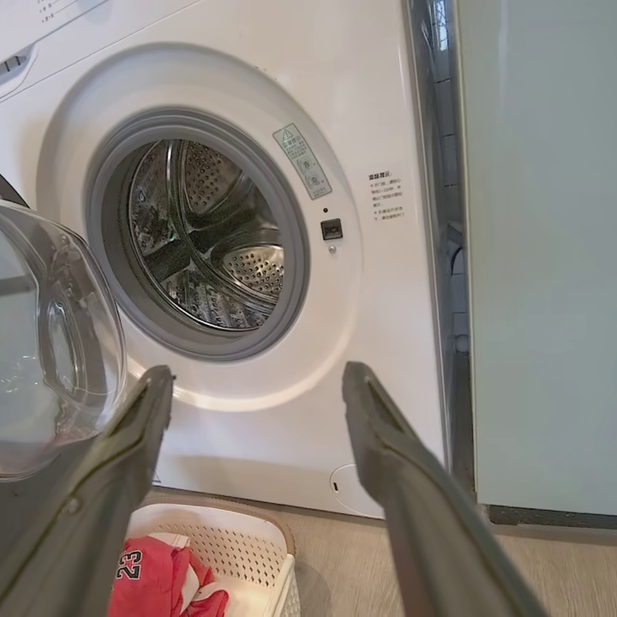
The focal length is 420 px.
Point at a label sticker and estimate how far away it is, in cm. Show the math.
Position in the image: (290, 142)
Opposite edges: (283, 128), (323, 195)
Apparent span = √((323 − 283)² + (195 − 128)²) = 78 px
Real span ≈ 8.2 cm
Distance = focal length × real span / apparent span = 420 × 8.2 / 78 = 44.2 cm
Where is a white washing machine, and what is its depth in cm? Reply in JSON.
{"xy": [203, 127], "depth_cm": 46.9}
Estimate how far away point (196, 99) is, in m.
0.458
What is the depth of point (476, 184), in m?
0.391
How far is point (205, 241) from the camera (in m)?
0.742
